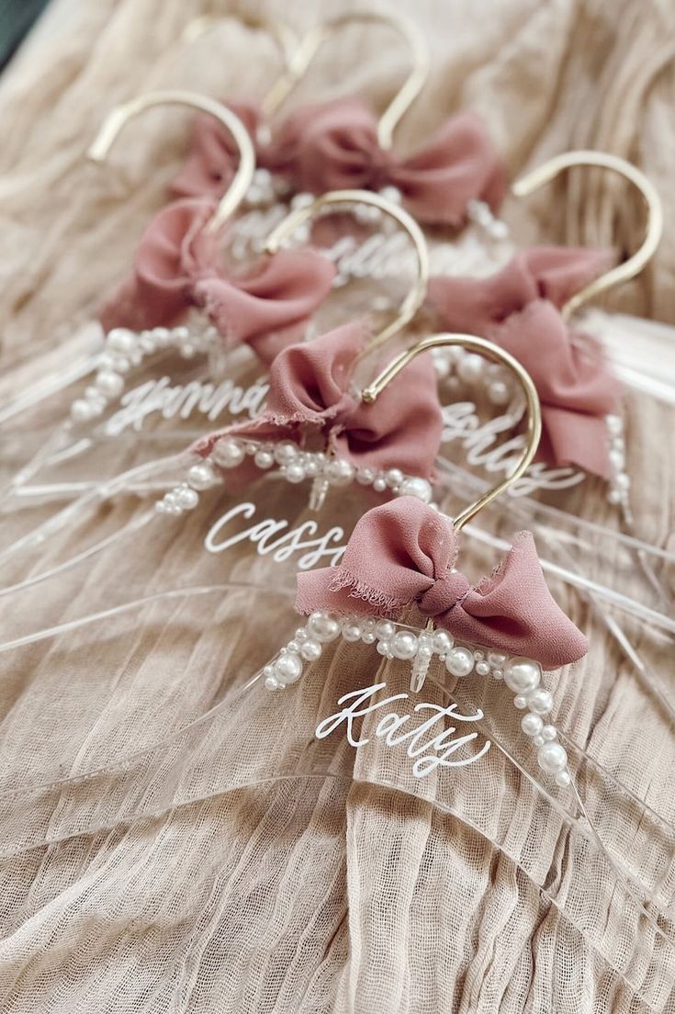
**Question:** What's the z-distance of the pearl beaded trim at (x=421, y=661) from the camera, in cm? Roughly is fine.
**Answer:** ~48 centimetres

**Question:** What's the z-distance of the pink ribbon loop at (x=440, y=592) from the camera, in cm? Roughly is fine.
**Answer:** ~48 centimetres

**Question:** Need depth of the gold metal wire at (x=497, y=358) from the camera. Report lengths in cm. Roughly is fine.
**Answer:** ~55 centimetres

